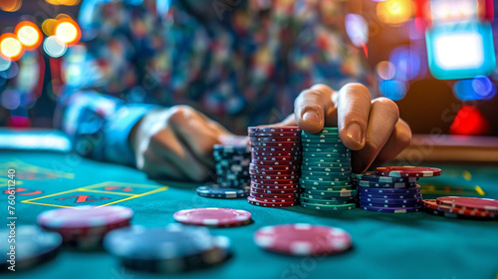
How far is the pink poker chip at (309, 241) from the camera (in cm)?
30.1
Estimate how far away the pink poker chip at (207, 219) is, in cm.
34.6
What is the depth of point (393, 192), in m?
0.382
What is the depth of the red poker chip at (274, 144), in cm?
39.9
